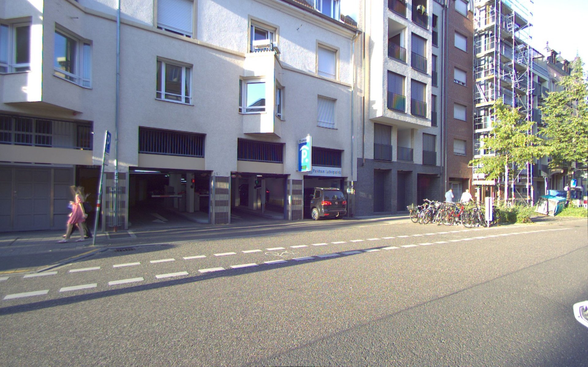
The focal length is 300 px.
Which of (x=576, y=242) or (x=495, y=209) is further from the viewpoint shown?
(x=495, y=209)

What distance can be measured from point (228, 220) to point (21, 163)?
769cm

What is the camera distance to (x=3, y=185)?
10.4 meters

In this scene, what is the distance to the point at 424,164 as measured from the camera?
21867 mm

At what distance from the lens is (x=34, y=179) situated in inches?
426

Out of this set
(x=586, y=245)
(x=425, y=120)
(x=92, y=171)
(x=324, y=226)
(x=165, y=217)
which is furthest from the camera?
(x=425, y=120)

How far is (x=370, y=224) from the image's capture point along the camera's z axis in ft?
43.8

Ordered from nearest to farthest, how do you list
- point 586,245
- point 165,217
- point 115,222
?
1. point 586,245
2. point 115,222
3. point 165,217

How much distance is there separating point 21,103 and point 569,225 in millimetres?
21142

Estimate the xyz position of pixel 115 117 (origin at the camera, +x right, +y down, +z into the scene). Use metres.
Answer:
(-6.55, -2.36, 10.94)

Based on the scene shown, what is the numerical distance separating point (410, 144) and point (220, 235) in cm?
1587

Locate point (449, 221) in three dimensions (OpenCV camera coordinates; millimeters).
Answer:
(7337, 1670, 14454)

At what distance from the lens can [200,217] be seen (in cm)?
1377

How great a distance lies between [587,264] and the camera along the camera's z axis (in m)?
6.02

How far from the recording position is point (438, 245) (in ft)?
26.8

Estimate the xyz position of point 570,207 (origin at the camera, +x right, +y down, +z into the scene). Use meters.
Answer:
(19.90, 1.51, 21.89)

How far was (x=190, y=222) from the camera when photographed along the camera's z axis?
1277cm

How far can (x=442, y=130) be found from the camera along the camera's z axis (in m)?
23.3

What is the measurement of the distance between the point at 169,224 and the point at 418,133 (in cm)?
1753

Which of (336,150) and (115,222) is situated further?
(336,150)

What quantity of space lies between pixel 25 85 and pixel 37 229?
460cm

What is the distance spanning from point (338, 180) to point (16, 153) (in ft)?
47.3

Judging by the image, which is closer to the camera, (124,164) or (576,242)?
(576,242)
